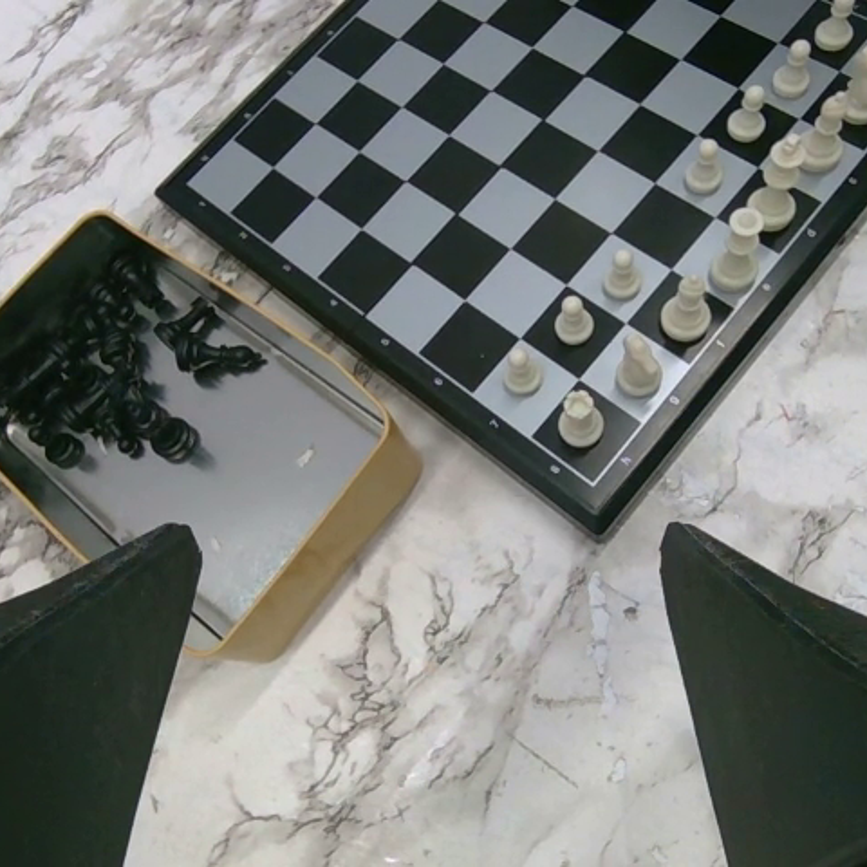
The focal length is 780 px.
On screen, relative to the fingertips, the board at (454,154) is higher.
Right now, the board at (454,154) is 27 cm from the gripper tips.
